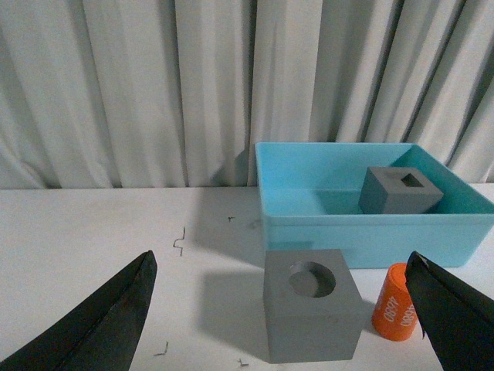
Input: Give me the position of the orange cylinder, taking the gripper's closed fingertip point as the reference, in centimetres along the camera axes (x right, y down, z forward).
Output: (15.1, 11.5, 22.9)
